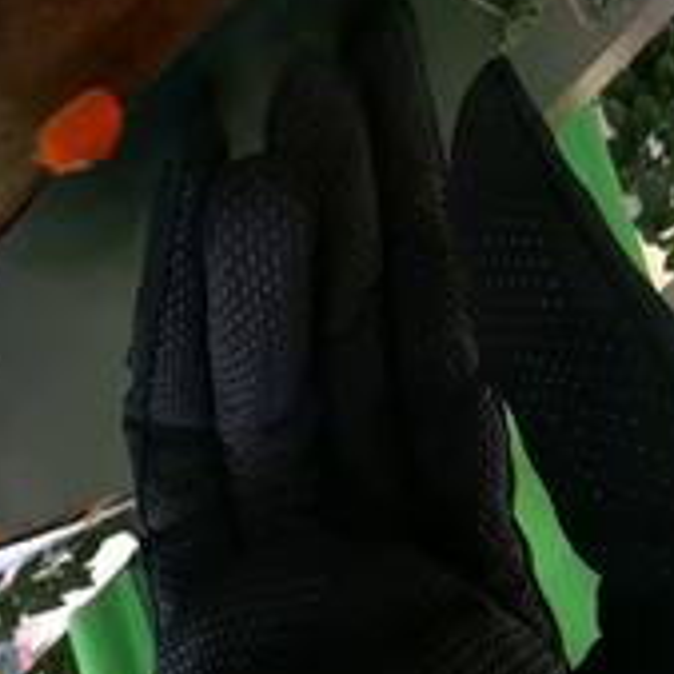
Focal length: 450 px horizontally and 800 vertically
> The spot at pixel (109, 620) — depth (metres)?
Roughly 1.42 m.
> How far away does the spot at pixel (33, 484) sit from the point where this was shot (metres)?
0.18 m from the camera.
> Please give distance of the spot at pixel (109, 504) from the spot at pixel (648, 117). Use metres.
Somewhere around 3.48 m.
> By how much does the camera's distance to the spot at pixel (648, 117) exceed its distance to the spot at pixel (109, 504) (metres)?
Depth difference is 2.59 m.
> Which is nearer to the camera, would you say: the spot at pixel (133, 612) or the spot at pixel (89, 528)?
It looks like the spot at pixel (89, 528) is nearer.
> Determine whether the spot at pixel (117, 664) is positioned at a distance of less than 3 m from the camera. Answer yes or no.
yes
